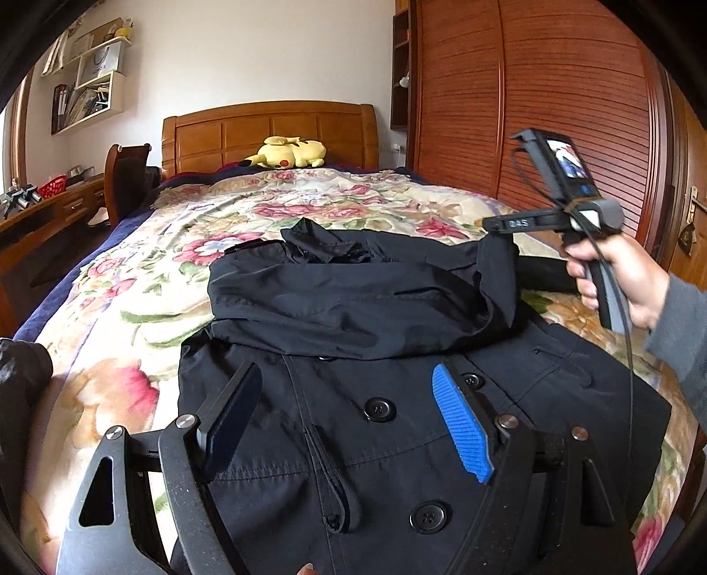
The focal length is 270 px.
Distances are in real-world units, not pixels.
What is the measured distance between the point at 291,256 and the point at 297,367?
22.2 centimetres

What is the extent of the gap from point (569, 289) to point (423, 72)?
1465 millimetres

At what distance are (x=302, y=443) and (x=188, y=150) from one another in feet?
5.68

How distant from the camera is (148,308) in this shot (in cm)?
32.3

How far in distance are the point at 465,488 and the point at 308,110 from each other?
6.053 feet

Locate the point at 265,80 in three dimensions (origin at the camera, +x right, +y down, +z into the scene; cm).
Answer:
(-51.4, -136.4, 125.3)

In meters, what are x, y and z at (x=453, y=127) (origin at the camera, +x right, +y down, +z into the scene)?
(0.521, -0.842, 1.079)

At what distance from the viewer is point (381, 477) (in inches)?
6.02

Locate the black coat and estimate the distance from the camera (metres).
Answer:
[398, 442], 0.177 metres

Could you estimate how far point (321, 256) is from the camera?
1.422 feet

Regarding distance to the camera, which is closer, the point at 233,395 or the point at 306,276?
the point at 233,395

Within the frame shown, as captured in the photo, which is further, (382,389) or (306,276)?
(306,276)

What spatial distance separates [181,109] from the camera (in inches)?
45.74

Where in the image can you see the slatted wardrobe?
(553, 101)

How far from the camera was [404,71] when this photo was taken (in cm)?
132.9

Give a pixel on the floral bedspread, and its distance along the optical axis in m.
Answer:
(177,247), 0.528 m

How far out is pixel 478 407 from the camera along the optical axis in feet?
0.26

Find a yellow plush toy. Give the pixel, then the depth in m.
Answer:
(290, 152), 1.315 m

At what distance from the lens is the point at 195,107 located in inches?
46.86

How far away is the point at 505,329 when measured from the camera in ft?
0.90

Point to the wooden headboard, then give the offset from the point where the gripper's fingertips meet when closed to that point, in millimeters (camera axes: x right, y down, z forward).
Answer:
(270, 128), offset (-467, -1064, 1248)

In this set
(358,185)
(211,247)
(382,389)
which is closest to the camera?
(382,389)
